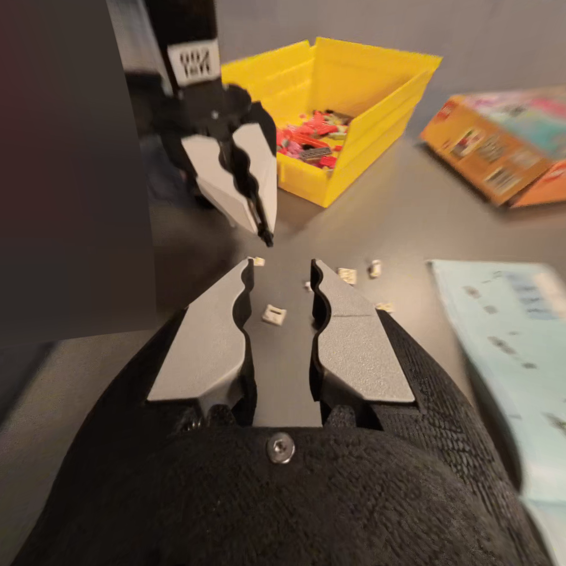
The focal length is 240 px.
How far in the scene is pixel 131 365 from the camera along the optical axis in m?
0.072

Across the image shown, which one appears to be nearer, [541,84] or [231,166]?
[231,166]

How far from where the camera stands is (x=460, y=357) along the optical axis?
0.636 ft

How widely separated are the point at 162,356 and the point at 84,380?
155 mm

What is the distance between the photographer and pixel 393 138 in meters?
0.379

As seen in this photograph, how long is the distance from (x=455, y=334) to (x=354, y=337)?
0.581 ft

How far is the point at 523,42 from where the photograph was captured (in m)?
2.037

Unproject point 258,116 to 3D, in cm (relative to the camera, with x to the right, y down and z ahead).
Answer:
(-2.0, -13.8, 19.7)

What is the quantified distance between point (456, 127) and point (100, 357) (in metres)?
0.515

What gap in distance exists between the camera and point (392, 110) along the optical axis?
289 mm

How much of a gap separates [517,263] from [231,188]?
0.994 feet

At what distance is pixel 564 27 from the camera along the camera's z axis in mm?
1960

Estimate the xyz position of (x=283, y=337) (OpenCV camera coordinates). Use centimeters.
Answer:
(0.0, 4.5, 19.9)

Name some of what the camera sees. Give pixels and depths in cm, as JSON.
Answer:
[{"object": "white tile", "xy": [273, 314], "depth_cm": 20.8}, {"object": "orange box", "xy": [490, 147], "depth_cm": 31.1}]

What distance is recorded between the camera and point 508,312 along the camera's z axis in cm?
21.8

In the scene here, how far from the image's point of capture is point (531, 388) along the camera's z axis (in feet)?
0.552

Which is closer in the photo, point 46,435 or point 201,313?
point 201,313

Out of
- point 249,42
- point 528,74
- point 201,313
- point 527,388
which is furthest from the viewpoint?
point 528,74
